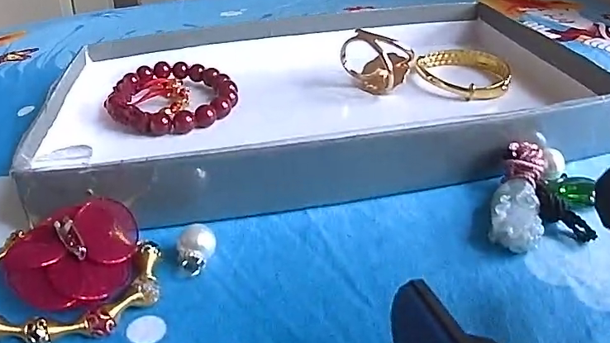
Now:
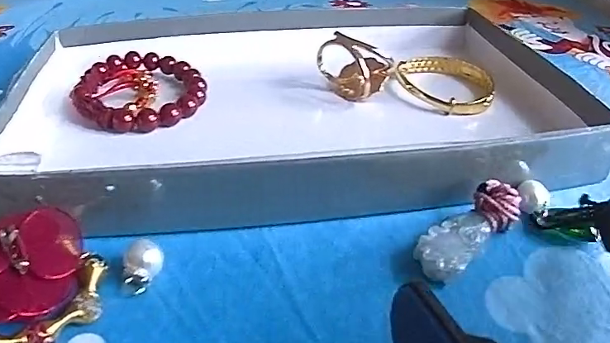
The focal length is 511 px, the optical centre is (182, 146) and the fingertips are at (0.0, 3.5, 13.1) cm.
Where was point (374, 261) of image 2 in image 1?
[417, 233]
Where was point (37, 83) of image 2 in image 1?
[72, 94]
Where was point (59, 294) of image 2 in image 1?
[117, 279]
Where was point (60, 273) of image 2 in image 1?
[118, 258]
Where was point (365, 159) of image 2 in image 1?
[398, 137]
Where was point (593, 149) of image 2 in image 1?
[608, 119]
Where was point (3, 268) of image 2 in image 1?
[60, 256]
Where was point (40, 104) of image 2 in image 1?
[77, 114]
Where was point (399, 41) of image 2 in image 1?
[416, 38]
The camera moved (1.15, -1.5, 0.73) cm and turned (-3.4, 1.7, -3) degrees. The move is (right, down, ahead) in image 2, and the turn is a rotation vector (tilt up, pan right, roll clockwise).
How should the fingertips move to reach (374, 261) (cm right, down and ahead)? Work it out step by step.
Match in image 1: (417, 233)
Lens distortion: large, but it mostly cancels out here
Without the rotation = (417, 233) rotated by (3.4, -1.7, 3) degrees = (393, 213)
Shift in y = 213 − 261 = -48 px
Pixels from centre = 213 − 146 = 67 px
Depth = (focal length × move down − pixels from centre × move ahead) / shift = (511 × (-1.5) − 67 × 0.73) / (-48) = (-766.5 − 48.91) / (-48) = -815.41 / (-48) = 17.0 cm
Right of the camera ≈ 6.9 cm
Down from the camera ≈ 4.1 cm
From the fingertips = (right, down, depth) − fingertips = (6.9, 4.1, 17.0) − (0.0, 3.5, 13.1) = (6.9, 0.6, 3.9) cm
Between the fingers? no
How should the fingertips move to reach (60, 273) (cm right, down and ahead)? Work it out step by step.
Match in image 1: (118, 258)
Lens distortion: small
Without the rotation = (118, 258) rotated by (3.4, -1.7, 3) degrees = (98, 223)
Shift in y = 223 − 273 = -50 px
Pixels from centre = 223 − 146 = 77 px
Depth = (focal length × move down − pixels from centre × move ahead) / shift = (511 × (-1.5) − 77 × 0.73) / (-50) = (-766.5 − 56.21) / (-50) = -822.71 / (-50) = 16.5 cm
Right of the camera ≈ -4.1 cm
Down from the camera ≈ 4.2 cm
From the fingertips = (right, down, depth) − fingertips = (-4.1, 4.2, 16.5) − (0.0, 3.5, 13.1) = (-4.1, 0.7, 3.4) cm
Between the fingers? no
